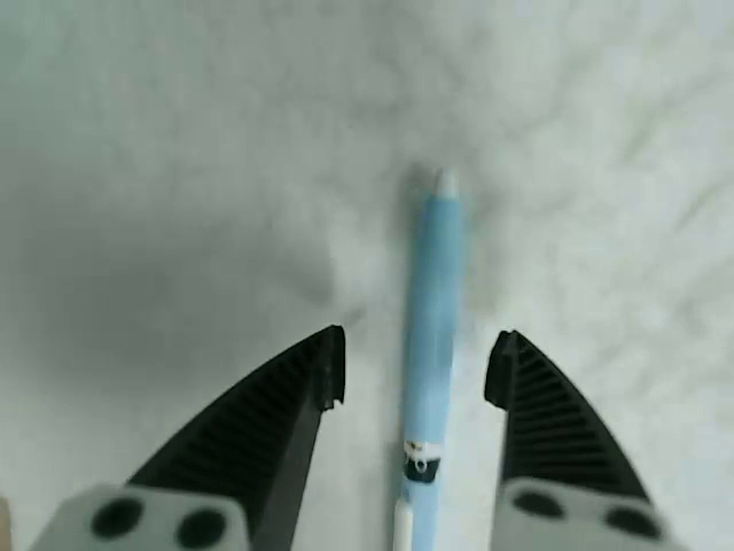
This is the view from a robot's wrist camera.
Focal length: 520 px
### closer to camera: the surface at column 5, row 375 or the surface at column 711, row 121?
the surface at column 711, row 121

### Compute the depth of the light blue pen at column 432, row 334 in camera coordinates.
6.2 inches

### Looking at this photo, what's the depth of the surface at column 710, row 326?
6.4 inches

